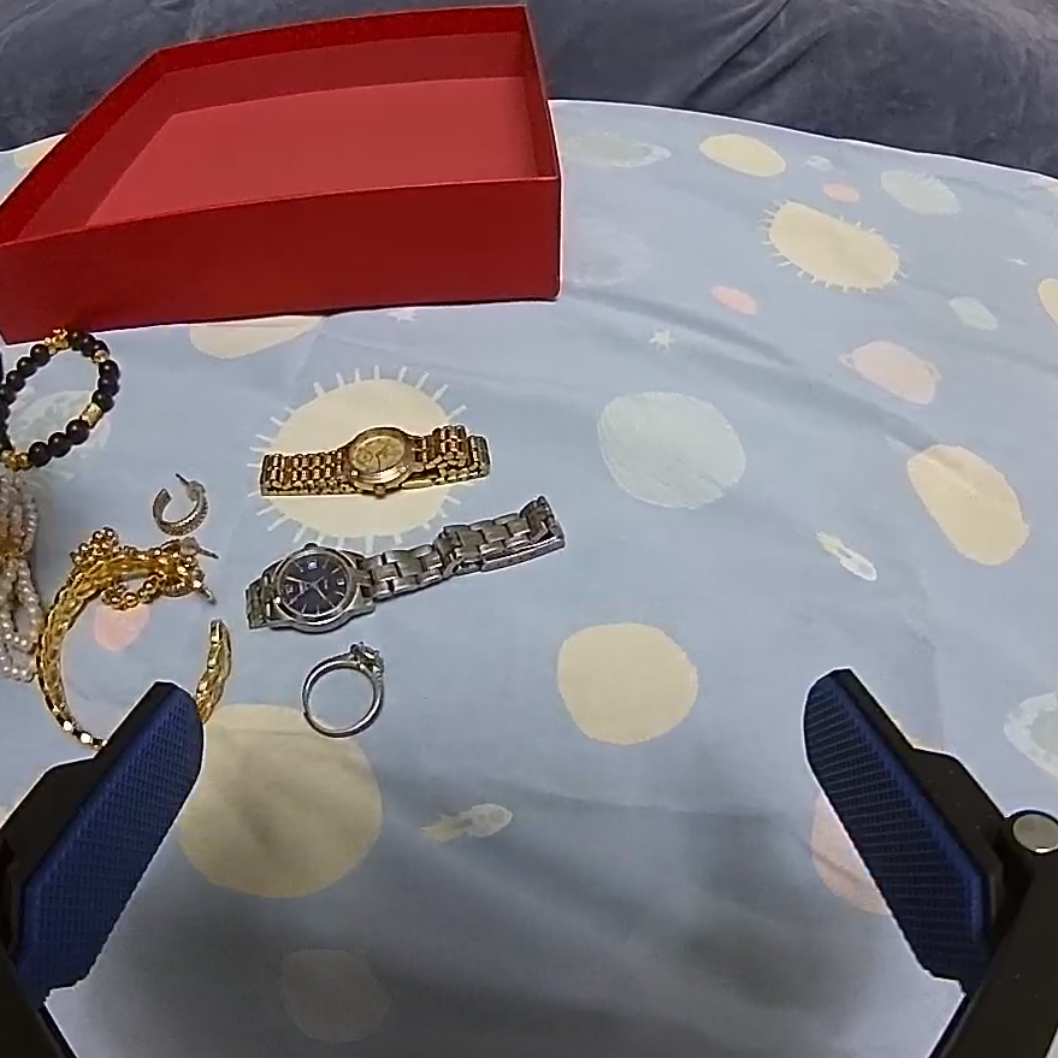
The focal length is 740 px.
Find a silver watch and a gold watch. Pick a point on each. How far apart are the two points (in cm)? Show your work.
Silver watch: pixel (318, 586), depth ~ 18.7 cm
Gold watch: pixel (378, 461), depth ~ 21.7 cm
Gap in the image plane ~ 3.4 cm
Depth gap = 21.7 - 18.7 = 3.0 cm
Distance = sqrt(gap in the image plane**2 + depth gap**2) = sqrt(3.4**2 + 3.0**2) = 4.5 cm
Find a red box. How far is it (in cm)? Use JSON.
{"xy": [378, 157], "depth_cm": 35.2}
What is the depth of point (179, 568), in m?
0.20
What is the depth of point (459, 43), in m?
0.40
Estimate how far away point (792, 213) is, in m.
0.32
